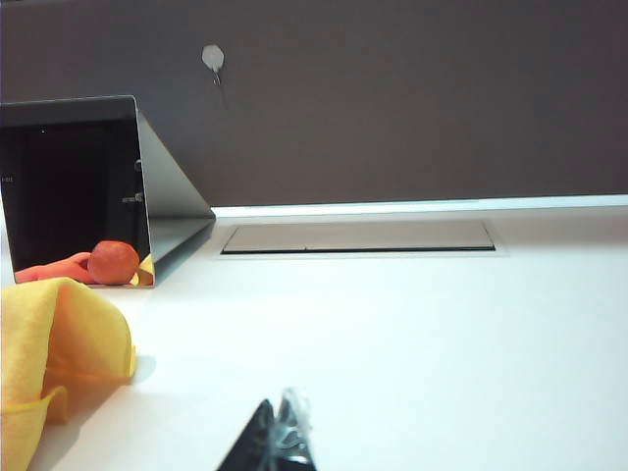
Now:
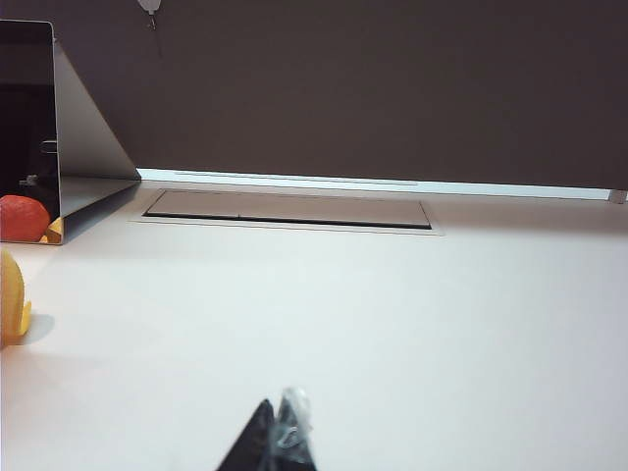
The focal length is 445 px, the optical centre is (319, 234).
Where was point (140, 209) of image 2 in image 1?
[218, 247]
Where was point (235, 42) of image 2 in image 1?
[292, 86]
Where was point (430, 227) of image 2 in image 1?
[494, 248]
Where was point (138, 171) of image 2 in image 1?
[213, 210]
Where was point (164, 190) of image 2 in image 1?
[236, 227]
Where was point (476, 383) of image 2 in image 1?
[549, 416]
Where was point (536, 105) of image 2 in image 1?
[601, 113]
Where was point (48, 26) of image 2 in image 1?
[132, 100]
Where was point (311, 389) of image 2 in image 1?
[385, 424]
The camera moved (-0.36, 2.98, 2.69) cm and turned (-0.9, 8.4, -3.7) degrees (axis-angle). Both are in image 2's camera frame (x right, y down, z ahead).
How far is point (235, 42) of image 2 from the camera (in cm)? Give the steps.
In image 1: (292, 86)
Lens distortion: small
With the camera's turn undone = (292, 86) rotated by (0.9, -8.4, 3.7) degrees = (235, 72)
Parallax in y = 72 - 42 = 30 px
Pixels from centre = 72 - 234 = -162 px
Depth = (focal length * move down - pixels from centre * move ahead) / parallax = (445 * 2.98 - (-162) * 2.69) / 30 = (1326.1 - (-435.78)) / 30 = 1761.88 / 30 = 58.7 cm
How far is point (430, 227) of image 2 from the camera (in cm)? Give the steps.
In image 1: (494, 248)
Lens distortion: small
With the camera's turn undone = (494, 248) rotated by (0.9, -8.4, 3.7) degrees = (421, 249)
Parallax in y = 249 - 227 = 22 px
Pixels from centre = 249 - 234 = 15 px
Depth = (focal length * move down - pixels from centre * move ahead) / parallax = (445 * 2.98 - 15 * 2.69) / 22 = (1326.1 - 40.35) / 22 = 1285.75 / 22 = 58.4 cm
